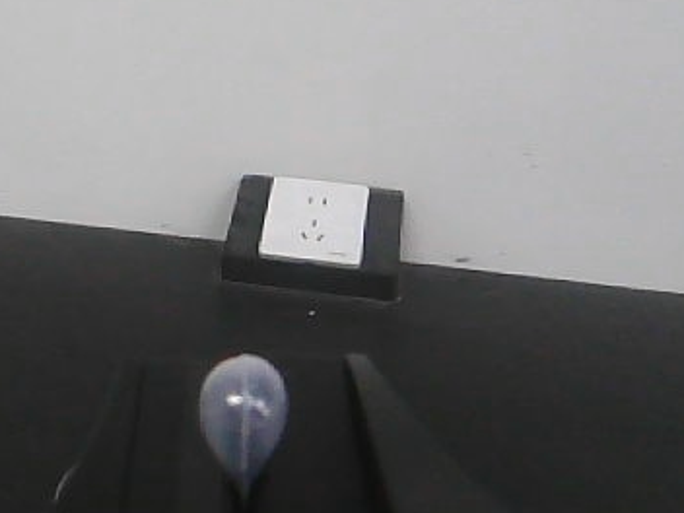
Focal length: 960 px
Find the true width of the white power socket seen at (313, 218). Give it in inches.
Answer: 3.4 in.
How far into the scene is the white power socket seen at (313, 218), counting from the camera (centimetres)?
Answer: 81.7 cm.
